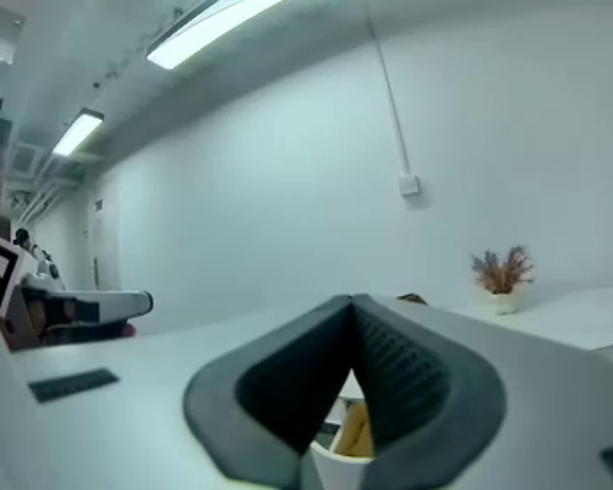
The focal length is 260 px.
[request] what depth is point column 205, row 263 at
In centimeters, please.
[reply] Roughly 196 centimeters
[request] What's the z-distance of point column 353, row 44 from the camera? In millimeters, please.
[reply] Roughly 1216 millimeters
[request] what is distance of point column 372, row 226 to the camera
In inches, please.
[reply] Roughly 50 inches
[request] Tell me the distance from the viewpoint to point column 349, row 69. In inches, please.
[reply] Roughly 49 inches
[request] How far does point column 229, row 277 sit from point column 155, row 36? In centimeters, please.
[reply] Roughly 178 centimeters
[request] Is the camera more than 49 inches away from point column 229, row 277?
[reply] Yes
